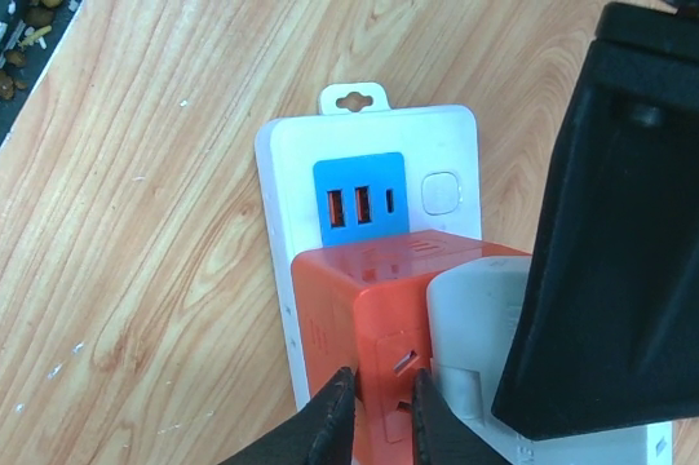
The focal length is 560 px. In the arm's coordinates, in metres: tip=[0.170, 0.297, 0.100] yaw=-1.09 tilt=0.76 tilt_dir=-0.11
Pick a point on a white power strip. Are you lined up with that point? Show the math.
White power strip: pixel (430, 134)
Spot straight below the gripper: (382, 379)
Offset right in the image ≈ 0.042 m
Offset up in the image ≈ 0.065 m
Image right, in the arm's axes = (cos(yaw), sin(yaw)) = (cos(-1.09), sin(-1.09)) = (0.462, -0.887)
Image up, in the arm's axes = (-sin(yaw), cos(yaw)) = (0.887, 0.462)
Move = offset right × image right + offset up × image up = 0.042 × (0.462, -0.887) + 0.065 × (0.887, 0.462) = (0.077, -0.007) m
Goal = tip + move = (0.170, 0.297) + (0.077, -0.007) = (0.247, 0.290) m
Length of the move = √(0.077² + (-0.007)²) = 0.077 m
Lined up (within 0.02 m)? 0.077 ≥ 0.02, so no
